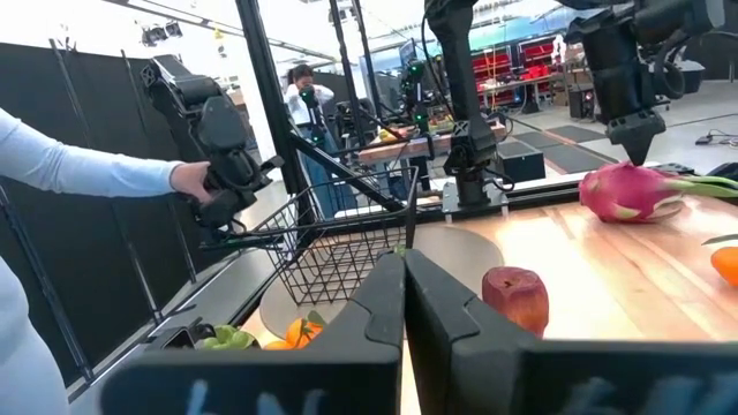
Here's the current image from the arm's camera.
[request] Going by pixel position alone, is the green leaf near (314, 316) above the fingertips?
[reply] no
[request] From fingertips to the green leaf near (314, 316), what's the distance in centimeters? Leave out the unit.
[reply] 34.1
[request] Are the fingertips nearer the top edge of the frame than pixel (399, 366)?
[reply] yes
